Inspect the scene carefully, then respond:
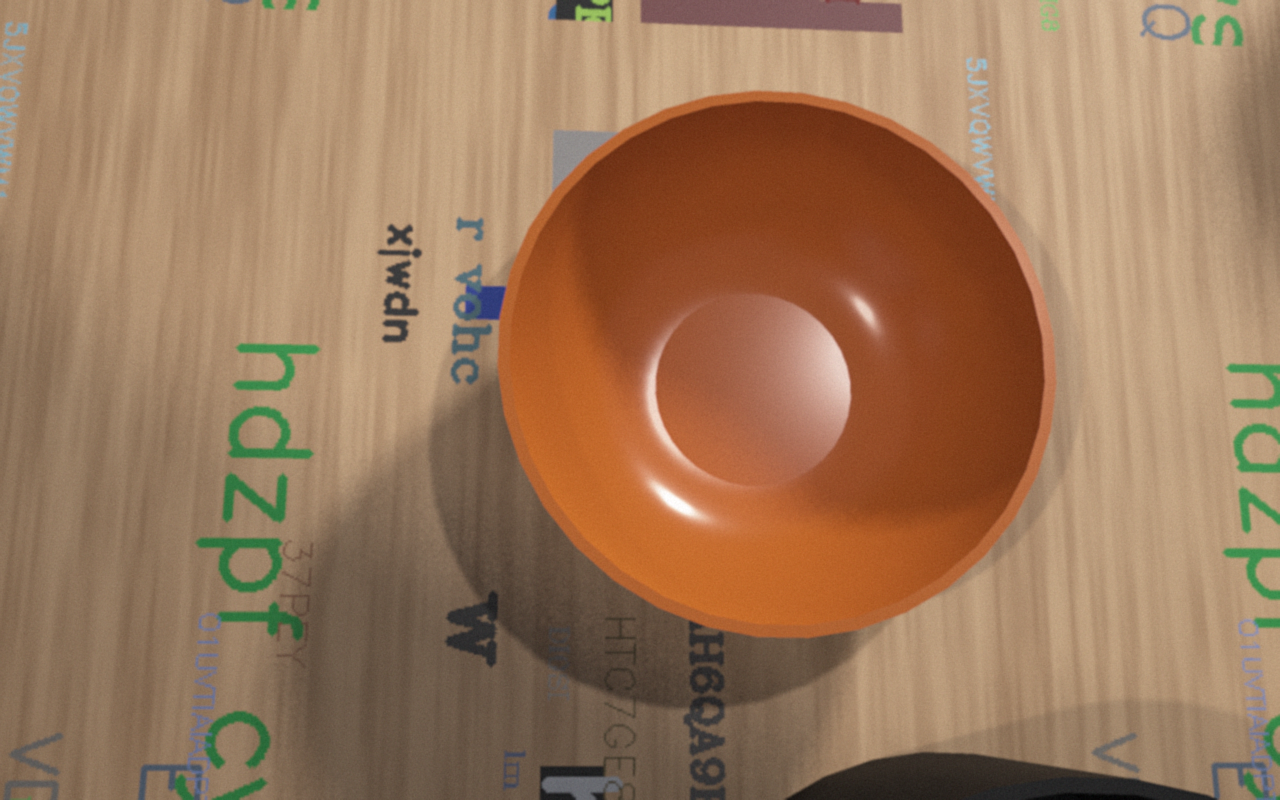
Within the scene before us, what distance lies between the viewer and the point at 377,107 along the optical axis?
1.175 ft

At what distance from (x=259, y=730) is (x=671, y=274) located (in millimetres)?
170

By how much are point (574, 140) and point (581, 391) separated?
0.270 ft

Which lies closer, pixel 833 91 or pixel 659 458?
pixel 659 458

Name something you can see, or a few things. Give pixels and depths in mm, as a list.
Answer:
- bowl (776, 364): 346 mm

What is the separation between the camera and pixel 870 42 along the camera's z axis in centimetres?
37.4

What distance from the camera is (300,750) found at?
31.8 centimetres

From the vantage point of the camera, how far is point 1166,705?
337 mm

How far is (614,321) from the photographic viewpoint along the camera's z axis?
33.9cm

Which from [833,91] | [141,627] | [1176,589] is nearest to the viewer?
[141,627]

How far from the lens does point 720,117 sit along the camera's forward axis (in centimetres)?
31.8

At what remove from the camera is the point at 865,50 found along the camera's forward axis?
0.373 metres

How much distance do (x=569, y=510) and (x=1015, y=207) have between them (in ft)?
0.569

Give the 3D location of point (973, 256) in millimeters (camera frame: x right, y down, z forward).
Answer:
(91, -39, 324)

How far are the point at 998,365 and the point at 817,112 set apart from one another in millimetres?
84

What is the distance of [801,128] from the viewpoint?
32.4 centimetres

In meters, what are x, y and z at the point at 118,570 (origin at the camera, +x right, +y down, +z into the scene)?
(-0.143, 0.047, 0.325)

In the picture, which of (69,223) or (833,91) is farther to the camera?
(833,91)
